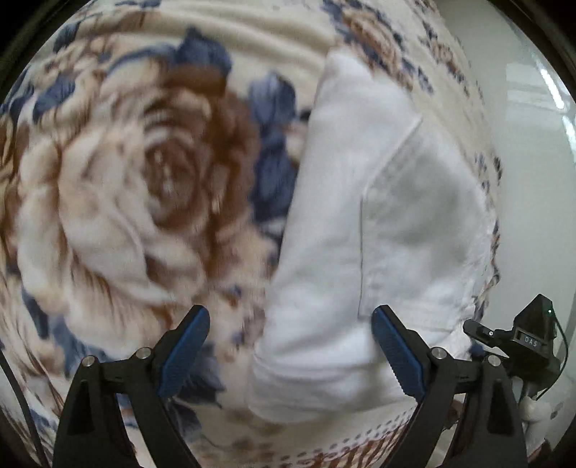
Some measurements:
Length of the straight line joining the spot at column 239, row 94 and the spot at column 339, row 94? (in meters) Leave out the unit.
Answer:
0.067
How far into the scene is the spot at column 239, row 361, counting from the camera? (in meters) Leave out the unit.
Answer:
0.148
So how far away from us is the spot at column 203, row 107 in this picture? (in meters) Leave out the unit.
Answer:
0.120
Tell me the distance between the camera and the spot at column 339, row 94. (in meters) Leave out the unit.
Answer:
0.114
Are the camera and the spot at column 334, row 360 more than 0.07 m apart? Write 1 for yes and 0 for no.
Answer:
1
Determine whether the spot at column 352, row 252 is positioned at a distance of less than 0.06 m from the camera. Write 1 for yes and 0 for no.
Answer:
0
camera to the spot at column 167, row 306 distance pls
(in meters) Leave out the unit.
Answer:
0.130
